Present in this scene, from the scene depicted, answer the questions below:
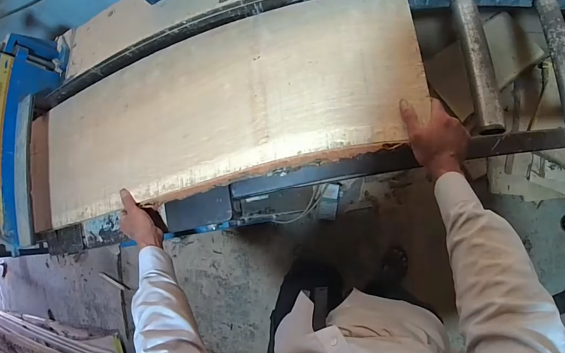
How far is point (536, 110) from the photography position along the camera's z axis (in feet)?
3.361

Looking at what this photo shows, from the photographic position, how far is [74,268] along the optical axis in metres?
1.903

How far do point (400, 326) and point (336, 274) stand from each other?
0.883 m

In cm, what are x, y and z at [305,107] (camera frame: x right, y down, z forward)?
(3.8, -12.1, 57.8)

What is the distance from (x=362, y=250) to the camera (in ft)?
4.491

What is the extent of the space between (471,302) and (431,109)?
31.7 cm

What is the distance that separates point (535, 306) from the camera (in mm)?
281

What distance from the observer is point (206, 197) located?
2.111 feet

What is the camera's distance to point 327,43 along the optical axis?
1.898 ft

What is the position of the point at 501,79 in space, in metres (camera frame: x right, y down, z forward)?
(0.865, -0.432, 1.118)

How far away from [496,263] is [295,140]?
0.377 m

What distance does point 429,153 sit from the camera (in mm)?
474

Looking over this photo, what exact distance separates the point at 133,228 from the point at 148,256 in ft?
0.321

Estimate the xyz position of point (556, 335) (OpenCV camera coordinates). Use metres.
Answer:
(0.286, 0.167, 0.236)

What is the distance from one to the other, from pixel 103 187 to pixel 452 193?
717mm

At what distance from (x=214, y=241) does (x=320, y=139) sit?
116.8 cm

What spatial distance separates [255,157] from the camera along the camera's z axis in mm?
600

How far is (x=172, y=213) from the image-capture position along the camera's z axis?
0.669 meters
